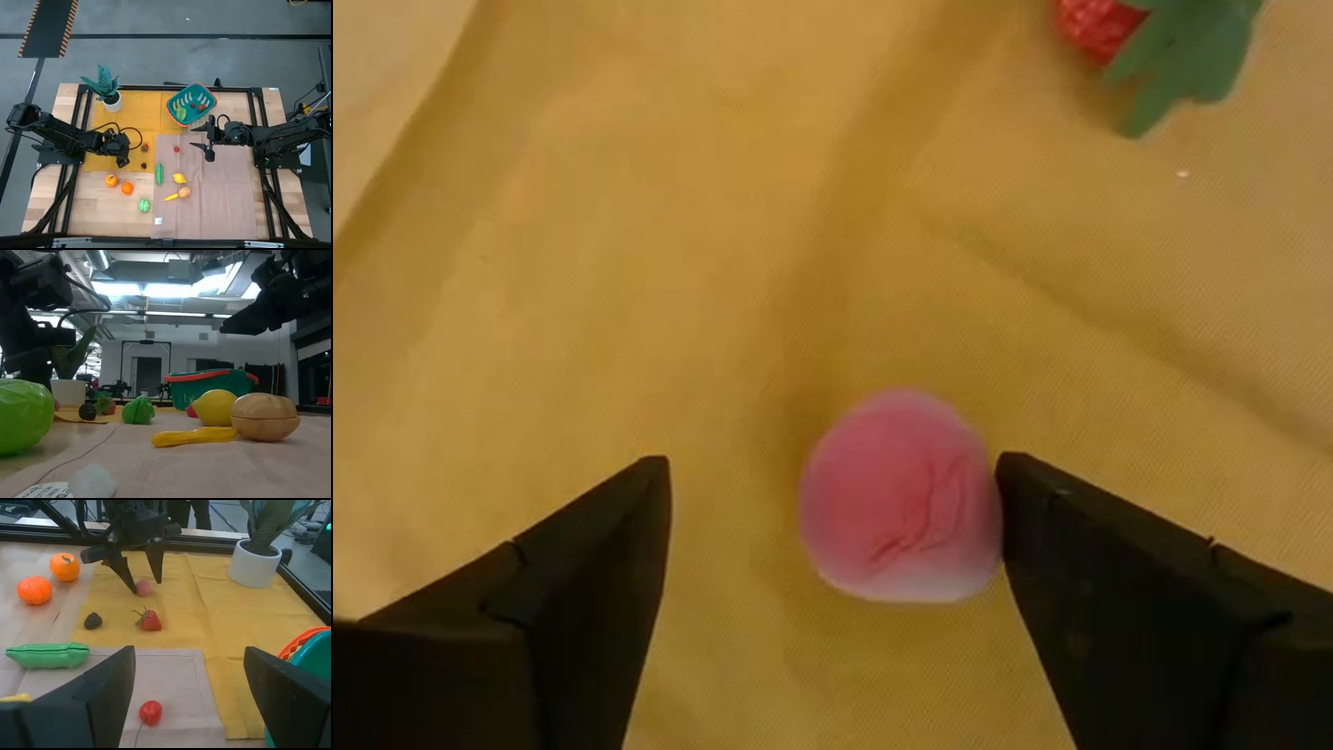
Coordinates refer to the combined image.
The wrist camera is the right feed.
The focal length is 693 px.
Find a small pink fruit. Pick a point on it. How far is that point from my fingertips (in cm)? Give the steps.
Where the fingertips would meet: at (819, 494), depth: about 11.0 cm
Small pink fruit: at (901, 497), depth: about 9.3 cm
Forward = object depth - fingertip depth = 9.3 - 11.0 = -1.7 cm
Right of the fingertips: about 0.9 cm
Down from the fingertips: about -0.2 cm
Straight-line distance = sqrt(forward^2 + right^2 + down^2) = sqrt((-1.7)^2 + 0.9^2 + (-0.2)^2) = 1.9 cm
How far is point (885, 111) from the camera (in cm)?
12.0
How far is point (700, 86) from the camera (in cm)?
12.5
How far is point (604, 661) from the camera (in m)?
0.08
